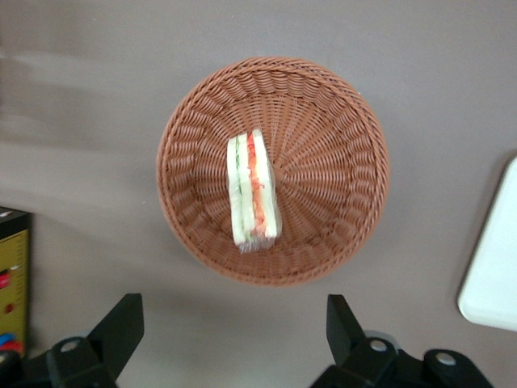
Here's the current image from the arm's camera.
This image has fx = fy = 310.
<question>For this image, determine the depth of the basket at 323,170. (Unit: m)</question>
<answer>I'd estimate 0.428 m.</answer>
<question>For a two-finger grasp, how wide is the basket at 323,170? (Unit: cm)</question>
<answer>28.9 cm or so.</answer>
